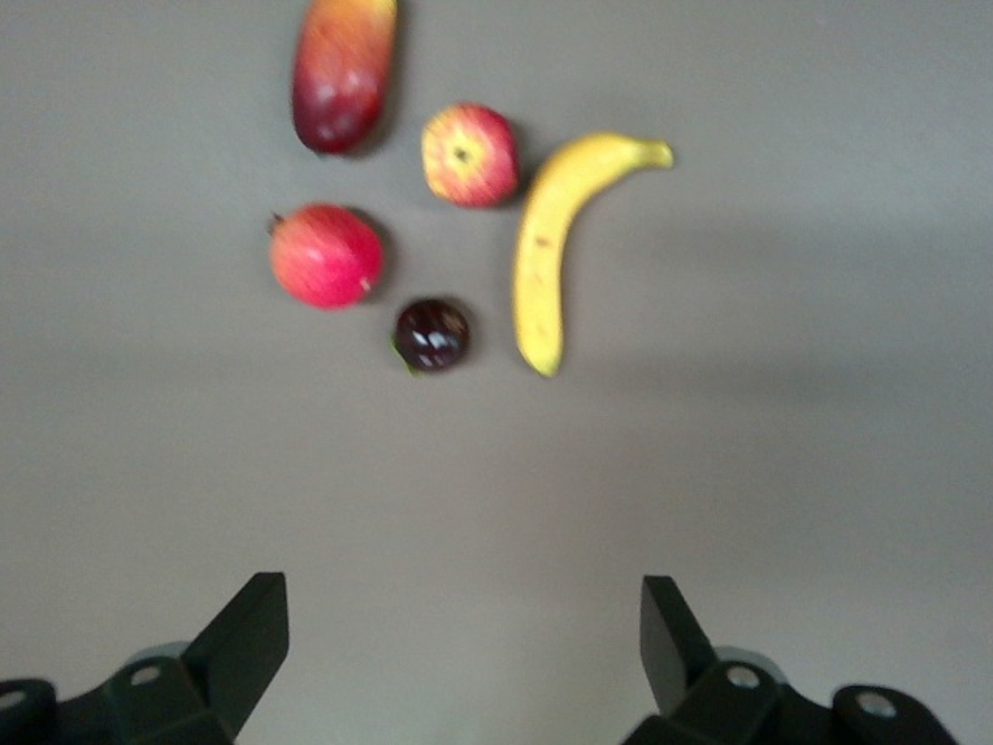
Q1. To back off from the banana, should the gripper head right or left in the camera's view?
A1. left

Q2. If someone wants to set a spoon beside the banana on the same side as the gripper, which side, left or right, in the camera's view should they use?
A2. left

